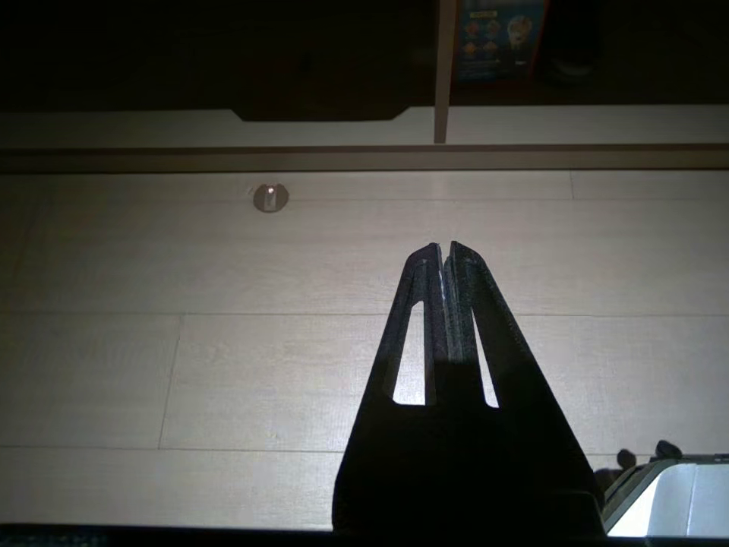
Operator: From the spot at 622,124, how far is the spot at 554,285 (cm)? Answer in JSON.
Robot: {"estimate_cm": 26.8}
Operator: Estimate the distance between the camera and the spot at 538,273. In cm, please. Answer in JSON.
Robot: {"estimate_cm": 74.2}
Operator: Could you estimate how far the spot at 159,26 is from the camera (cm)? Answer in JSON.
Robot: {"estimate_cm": 88.2}
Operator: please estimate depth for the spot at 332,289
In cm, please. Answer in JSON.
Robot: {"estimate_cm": 76.7}
